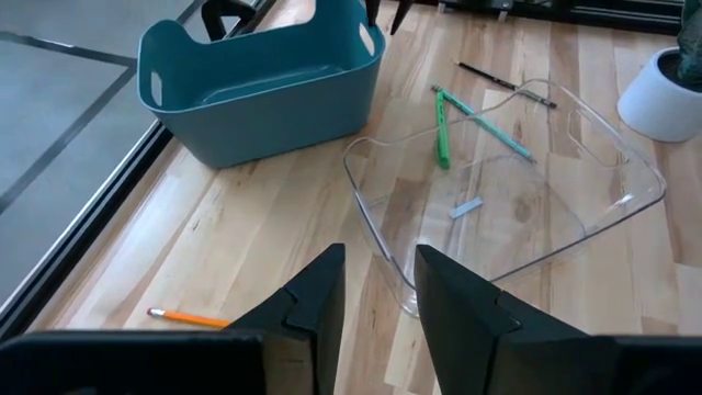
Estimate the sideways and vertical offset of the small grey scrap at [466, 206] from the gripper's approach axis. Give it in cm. Right by 12.3 cm, down by 9.5 cm.
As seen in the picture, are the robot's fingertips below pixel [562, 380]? No.
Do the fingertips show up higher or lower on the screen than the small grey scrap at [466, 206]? Lower.
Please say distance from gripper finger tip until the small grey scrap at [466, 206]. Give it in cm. 33.5 cm.
